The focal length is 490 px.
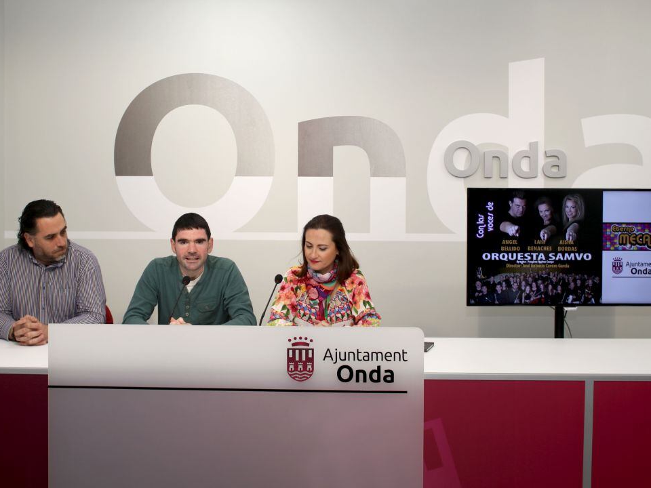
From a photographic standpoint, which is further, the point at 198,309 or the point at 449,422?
the point at 198,309

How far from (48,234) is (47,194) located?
4.09 ft

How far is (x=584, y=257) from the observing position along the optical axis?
7.50 ft

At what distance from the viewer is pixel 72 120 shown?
322cm

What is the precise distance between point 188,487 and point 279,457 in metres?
0.11

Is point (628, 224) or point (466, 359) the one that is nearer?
point (466, 359)

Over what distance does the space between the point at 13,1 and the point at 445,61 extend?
9.37ft

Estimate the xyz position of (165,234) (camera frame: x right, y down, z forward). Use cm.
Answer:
(-107, -7, 325)

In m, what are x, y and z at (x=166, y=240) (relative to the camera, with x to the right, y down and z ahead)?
(-1.06, -0.02, 3.26)

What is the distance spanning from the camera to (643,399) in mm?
1592

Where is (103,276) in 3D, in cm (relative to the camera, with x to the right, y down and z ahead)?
(-150, 22, 330)

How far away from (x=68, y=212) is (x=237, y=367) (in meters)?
3.16

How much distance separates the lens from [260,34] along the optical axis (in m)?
3.18

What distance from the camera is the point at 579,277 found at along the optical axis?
2.29 meters

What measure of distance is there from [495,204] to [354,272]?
0.72 meters

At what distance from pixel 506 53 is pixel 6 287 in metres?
3.12

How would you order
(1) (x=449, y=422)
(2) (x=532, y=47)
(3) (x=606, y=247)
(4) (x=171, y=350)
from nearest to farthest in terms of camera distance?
(4) (x=171, y=350) < (1) (x=449, y=422) < (3) (x=606, y=247) < (2) (x=532, y=47)

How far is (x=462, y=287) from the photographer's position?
328 cm

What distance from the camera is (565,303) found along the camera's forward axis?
7.52 ft

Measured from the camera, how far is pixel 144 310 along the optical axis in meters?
2.39

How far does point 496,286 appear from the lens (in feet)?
7.45

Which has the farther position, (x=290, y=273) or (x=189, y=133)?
(x=189, y=133)

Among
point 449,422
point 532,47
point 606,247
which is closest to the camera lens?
point 449,422
